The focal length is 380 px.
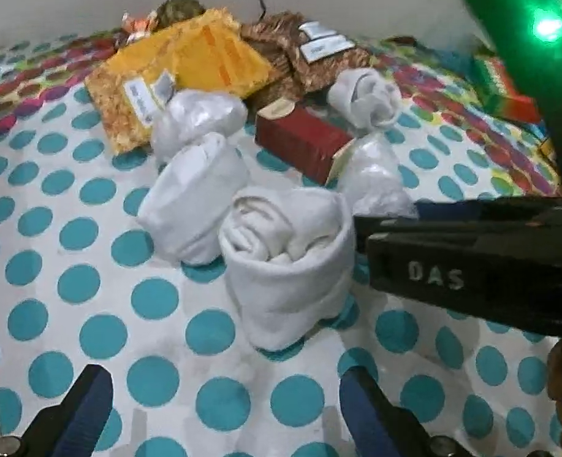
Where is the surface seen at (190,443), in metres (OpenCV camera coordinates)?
(-0.036, 0.091, 0.137)

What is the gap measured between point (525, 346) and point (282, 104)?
8.86 inches

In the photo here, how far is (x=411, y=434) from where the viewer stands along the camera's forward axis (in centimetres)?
7.6

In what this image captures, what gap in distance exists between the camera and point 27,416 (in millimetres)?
127

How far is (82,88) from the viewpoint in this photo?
0.929 ft

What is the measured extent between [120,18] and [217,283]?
37.4 centimetres

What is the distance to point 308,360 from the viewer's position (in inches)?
6.69

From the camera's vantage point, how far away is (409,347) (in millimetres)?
182

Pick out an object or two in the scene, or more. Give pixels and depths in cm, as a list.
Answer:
- teal-dotted sheet (169,424): 14.1 cm

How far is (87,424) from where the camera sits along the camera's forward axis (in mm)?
81

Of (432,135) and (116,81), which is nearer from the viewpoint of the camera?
(116,81)

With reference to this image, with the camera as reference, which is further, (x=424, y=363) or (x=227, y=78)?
(x=227, y=78)

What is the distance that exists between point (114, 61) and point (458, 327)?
0.314 metres

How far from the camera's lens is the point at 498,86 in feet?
1.164

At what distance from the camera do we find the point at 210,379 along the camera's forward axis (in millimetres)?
157

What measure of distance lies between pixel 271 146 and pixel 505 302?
194mm

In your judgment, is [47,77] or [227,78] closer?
[227,78]

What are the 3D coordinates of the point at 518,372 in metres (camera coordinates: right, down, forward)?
(0.147, 0.080, 0.181)
